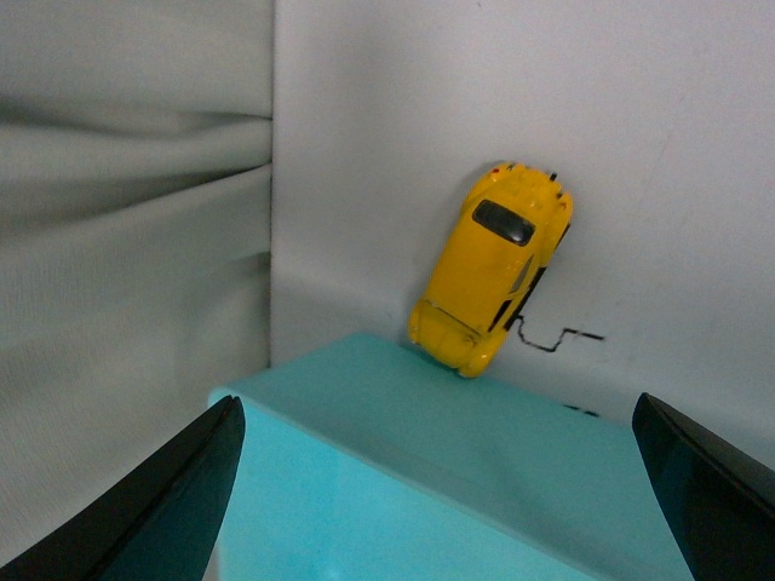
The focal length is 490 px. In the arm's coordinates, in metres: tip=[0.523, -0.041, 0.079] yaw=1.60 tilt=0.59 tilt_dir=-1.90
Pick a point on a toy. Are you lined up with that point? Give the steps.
Toy: pixel (492, 266)
Going straight down, the gripper lands at: (578, 257)
Offset right in the picture ≈ -0.028 m
Offset up in the picture ≈ 0.000 m
Picture right, in the arm's axes = (cos(yaw), sin(yaw)) = (cos(1.60), sin(1.60)) = (-0.029, 1.000)
Picture up, in the arm's axes = (-sin(yaw), cos(yaw)) = (-1.000, -0.029)
Move = offset right × picture right + offset up × picture up = -0.028 × (-0.029, 1.000) + 0.000 × (-1.000, -0.029) = (0.001, -0.028) m
Goal = tip + move = (0.523, -0.041) + (0.001, -0.028) = (0.524, -0.069) m
Distance to move = √(0.001² + (-0.028)²) = 0.028 m
Lined up (within 0.02 m)? 0.028 ≥ 0.02, so no
